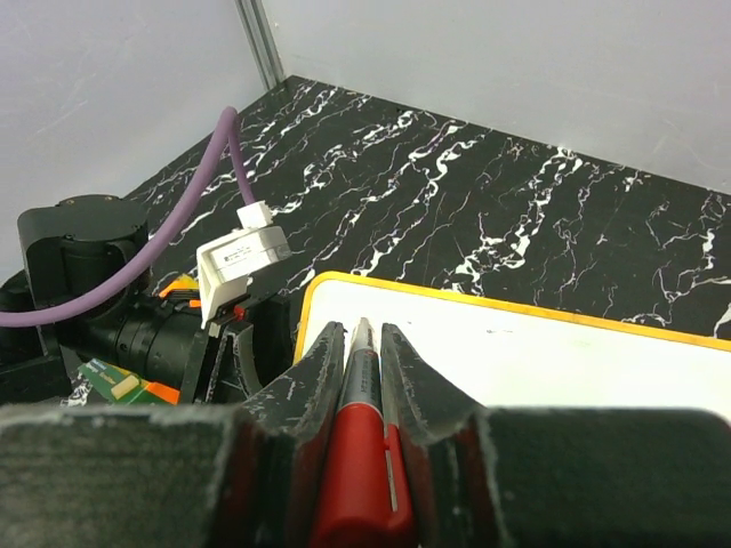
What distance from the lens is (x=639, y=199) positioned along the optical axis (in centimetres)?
51.0

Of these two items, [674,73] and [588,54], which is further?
[588,54]

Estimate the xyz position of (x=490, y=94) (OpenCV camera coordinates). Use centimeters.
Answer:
(16.1, -24.7, 59.5)

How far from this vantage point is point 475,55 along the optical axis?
1.869 ft

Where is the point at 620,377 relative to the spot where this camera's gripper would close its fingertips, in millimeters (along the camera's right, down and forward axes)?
(129, 31, 77)

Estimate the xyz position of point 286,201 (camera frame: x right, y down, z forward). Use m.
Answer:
(-0.111, -0.102, 0.593)

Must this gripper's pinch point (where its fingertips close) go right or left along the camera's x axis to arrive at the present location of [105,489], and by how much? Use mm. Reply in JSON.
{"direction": "left", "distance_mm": 16}

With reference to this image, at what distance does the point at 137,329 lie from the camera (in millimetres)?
281

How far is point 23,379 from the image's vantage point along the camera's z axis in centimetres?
26.6

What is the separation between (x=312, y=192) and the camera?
0.60 meters

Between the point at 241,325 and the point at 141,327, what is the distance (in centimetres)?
6.8

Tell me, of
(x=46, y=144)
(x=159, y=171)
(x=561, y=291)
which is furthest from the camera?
(x=159, y=171)

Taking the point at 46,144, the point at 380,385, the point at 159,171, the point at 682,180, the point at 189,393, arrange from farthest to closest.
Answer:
the point at 159,171, the point at 46,144, the point at 682,180, the point at 189,393, the point at 380,385

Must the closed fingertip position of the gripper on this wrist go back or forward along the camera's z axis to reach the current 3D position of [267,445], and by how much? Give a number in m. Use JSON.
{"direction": "back", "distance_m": 0.107}

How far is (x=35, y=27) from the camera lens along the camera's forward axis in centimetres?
52.2

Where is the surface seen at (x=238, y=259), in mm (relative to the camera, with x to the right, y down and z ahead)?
(-80, -12, 270)

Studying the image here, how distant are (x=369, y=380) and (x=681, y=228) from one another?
1.648 ft

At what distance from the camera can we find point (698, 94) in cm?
45.0

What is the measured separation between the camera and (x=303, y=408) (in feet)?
0.26

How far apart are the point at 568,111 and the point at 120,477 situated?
0.62 metres

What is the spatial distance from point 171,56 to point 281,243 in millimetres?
531

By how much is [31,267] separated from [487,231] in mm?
421

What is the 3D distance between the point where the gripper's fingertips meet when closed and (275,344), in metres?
0.20

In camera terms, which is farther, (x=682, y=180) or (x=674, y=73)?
(x=682, y=180)

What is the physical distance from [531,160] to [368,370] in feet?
1.76

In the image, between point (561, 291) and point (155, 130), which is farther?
point (155, 130)

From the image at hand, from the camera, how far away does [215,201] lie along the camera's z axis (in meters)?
0.62
